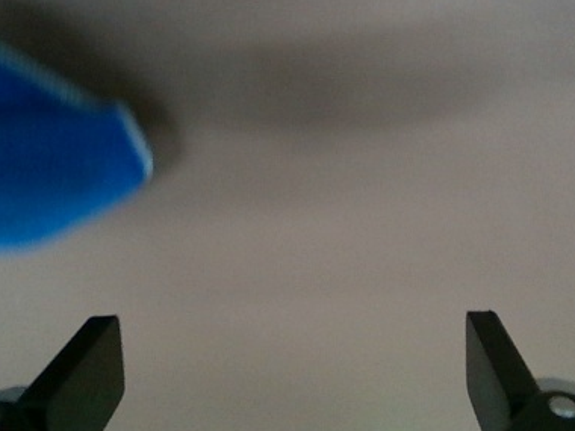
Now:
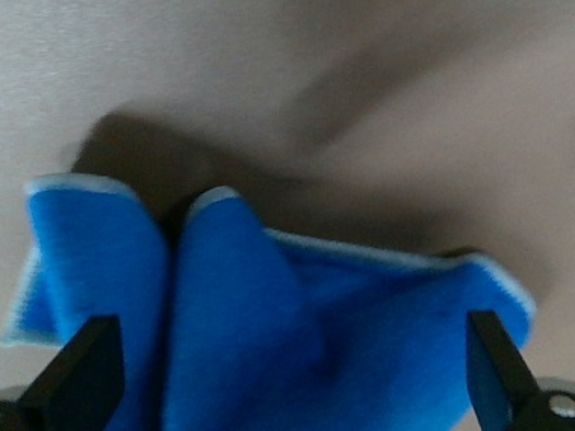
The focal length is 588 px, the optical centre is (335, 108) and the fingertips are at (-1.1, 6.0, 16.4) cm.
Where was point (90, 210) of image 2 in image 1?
out of view
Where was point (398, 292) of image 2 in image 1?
[36, 110]
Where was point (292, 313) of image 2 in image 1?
out of view
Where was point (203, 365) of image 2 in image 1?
out of view
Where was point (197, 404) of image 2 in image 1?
out of view
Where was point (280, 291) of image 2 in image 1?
out of view
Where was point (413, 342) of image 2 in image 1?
[25, 146]
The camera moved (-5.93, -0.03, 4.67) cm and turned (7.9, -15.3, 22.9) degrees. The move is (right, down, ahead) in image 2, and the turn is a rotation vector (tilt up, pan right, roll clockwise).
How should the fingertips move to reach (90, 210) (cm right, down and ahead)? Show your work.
Match in image 1: out of view, so can't triangulate
Depth by eye ~ 18.0 cm
Right of the camera = (x - centre x) * depth / focal length = (90 - 335) * 18.0 / 588 = -7.5 cm
Down from the camera = (y - centre y) * depth / focal length = (210 - 108) * 18.0 / 588 = 3.1 cm
Offset = (right, down, depth) - fingertips = (-7.5, 3.1, 18.0) - (-1.1, 6.0, 16.4) = (-6.4, -2.9, 1.6) cm
Between the fingers? no
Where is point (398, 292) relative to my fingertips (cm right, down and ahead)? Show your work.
Match in image 1: (36, 110)
Lens distortion: small
Corrected for the turn = (36, 110) rotated by (-7.9, 15.3, -22.9) degrees = (244, 266)
Parallax in x = 244 - 398 = -154 px
Pixels from centre = 244 - 335 = -91 px
Depth = (focal length * move right - pixels from centre * move ahead) / parallax = (588 * (-5.93) - (-91) * 4.67) / (-154) = (-3486.84 - (-424.97)) / (-154) = -3061.87 / (-154) = 19.9 cm
Right of the camera = (x - centre x) * depth / focal length = (398 - 335) * 19.9 / 588 = 2.1 cm
Down from the camera = (y - centre y) * depth / focal length = (292 - 108) * 19.9 / 588 = 6.2 cm
Offset = (right, down, depth) - fingertips = (2.1, 6.2, 19.9) - (-1.1, 6.0, 16.4) = (3.2, 0.2, 3.5) cm
Between the fingers? no
